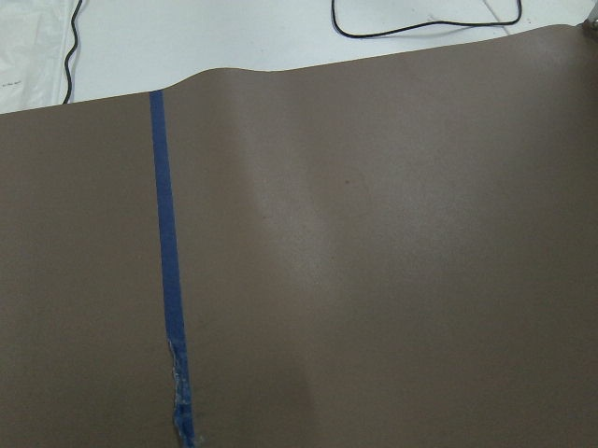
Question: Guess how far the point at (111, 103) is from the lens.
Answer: 330 millimetres.

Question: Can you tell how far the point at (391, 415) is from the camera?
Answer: 221 millimetres.

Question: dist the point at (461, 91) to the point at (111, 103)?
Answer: 268 millimetres.

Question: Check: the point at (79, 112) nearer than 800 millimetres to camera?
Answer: Yes.

